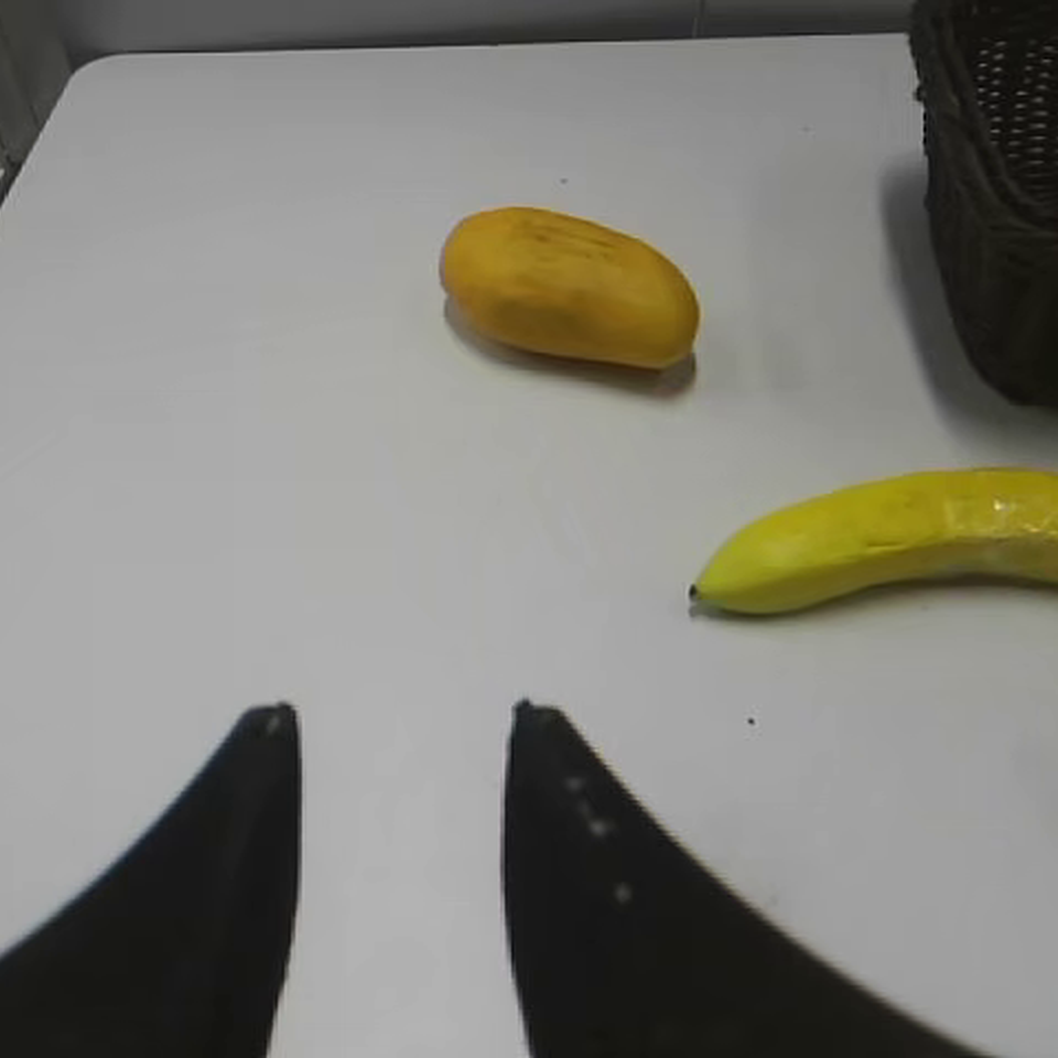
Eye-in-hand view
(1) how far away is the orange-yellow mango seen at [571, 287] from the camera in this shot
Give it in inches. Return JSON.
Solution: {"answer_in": 16}
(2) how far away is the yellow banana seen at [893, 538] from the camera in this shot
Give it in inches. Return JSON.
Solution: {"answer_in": 14}
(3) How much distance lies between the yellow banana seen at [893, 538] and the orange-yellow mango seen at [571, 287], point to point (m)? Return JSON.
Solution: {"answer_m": 0.15}
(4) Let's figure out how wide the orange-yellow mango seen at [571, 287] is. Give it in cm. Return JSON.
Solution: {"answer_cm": 6}
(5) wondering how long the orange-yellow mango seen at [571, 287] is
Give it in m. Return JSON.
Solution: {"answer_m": 0.10}
